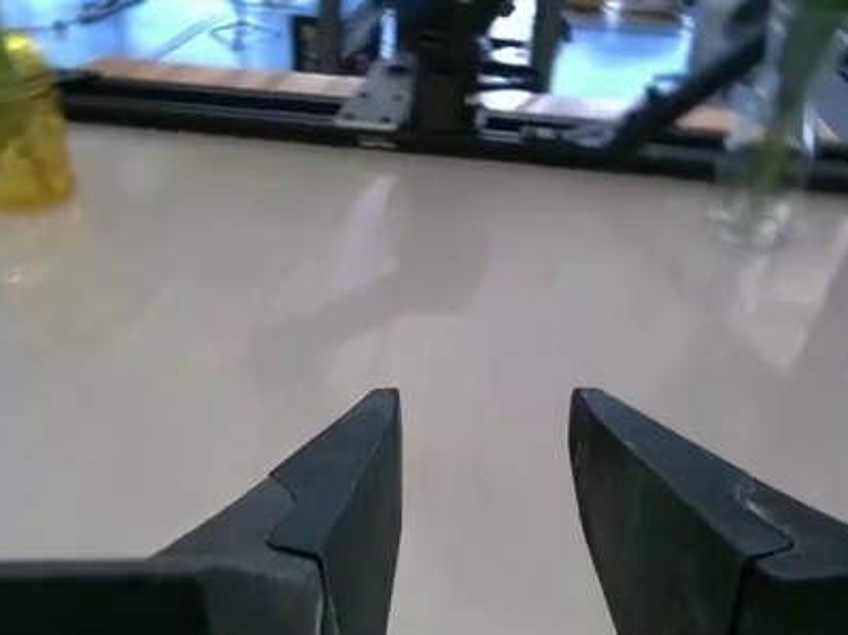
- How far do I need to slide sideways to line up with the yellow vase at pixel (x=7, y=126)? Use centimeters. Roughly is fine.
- Left: 27 centimeters
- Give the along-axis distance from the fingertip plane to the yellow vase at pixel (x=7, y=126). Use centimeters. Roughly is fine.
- 34 centimeters
